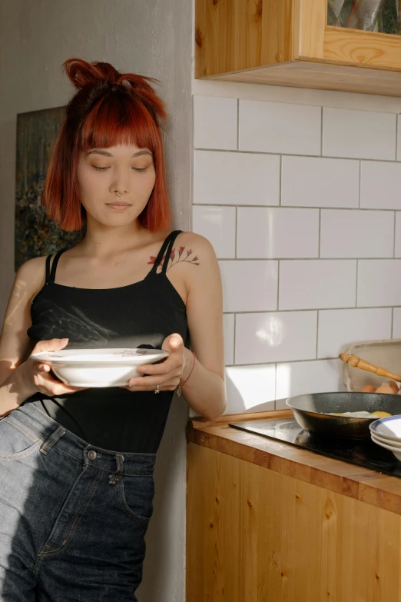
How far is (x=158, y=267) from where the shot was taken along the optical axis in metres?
1.63

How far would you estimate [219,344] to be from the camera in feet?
5.34

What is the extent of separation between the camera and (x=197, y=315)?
1.61m

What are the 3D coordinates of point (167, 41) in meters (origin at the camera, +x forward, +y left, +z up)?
(1.80, 0.08, 0.59)

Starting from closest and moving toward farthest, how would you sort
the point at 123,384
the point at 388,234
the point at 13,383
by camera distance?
the point at 123,384 < the point at 13,383 < the point at 388,234

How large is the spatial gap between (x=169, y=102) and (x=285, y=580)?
1039 millimetres

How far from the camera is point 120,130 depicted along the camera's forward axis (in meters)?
1.62

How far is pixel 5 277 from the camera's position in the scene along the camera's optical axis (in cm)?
255

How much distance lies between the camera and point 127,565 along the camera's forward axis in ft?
5.05

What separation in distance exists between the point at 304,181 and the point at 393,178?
0.91 ft

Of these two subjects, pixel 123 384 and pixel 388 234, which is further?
pixel 388 234

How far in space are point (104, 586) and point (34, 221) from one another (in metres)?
1.22

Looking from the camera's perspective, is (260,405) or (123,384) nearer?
(123,384)

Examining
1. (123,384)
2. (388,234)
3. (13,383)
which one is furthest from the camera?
(388,234)

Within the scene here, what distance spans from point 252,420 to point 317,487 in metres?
0.42

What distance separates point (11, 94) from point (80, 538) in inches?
60.6

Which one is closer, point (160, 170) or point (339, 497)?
point (339, 497)

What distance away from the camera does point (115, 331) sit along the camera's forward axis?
1.57 metres

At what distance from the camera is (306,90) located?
1.84 meters

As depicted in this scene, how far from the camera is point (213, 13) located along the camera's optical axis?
1688 mm

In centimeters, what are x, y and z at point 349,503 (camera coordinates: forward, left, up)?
(132, -25, -34)

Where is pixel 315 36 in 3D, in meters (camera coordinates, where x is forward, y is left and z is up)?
(1.47, -0.21, 0.49)

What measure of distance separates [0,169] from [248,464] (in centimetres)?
147
